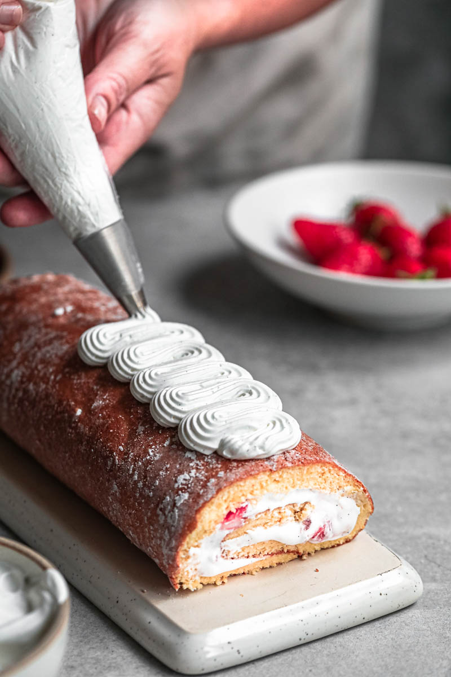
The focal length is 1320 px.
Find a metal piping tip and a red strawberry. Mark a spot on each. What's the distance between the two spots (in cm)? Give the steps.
Metal piping tip: pixel (116, 263), depth: about 62.9 cm
Red strawberry: pixel (322, 236), depth: about 82.7 cm
Gap in the image plane: about 11.6 cm
Depth gap = 82.7 - 62.9 = 19.8 cm
Straight-line distance = sqrt(gap in the image plane^2 + depth gap^2) = sqrt(11.6^2 + 19.8^2) = 22.9 cm
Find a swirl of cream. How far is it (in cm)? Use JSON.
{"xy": [208, 395], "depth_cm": 57.5}
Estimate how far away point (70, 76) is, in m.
0.602
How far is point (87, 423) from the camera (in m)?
0.596
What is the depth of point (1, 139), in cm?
61.1
